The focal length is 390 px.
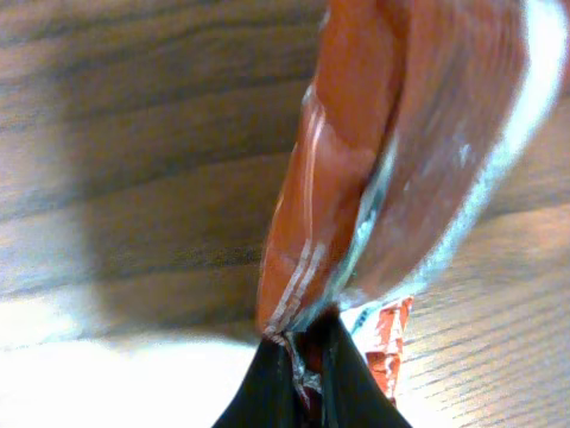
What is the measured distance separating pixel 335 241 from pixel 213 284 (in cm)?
3.3

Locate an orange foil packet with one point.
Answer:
(396,178)

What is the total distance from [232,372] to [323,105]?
0.234 ft

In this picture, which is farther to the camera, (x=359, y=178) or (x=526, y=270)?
(x=526, y=270)

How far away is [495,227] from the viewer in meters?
0.10

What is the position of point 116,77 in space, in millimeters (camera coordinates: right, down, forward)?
(-35, -28, 80)

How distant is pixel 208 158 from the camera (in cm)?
8.7

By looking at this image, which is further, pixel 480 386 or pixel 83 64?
pixel 480 386

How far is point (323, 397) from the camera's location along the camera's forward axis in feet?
0.20

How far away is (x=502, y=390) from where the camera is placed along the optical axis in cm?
11.8

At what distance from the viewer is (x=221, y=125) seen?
8.6 cm

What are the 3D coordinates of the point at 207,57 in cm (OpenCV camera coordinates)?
(-1.6, -3.3, 8.2)

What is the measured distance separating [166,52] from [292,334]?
6.5cm

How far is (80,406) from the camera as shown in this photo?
9.8 cm

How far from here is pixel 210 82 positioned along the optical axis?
83mm

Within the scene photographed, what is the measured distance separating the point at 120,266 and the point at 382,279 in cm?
6.2

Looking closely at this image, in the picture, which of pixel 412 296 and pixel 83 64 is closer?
pixel 83 64

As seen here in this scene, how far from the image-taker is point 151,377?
0.323ft
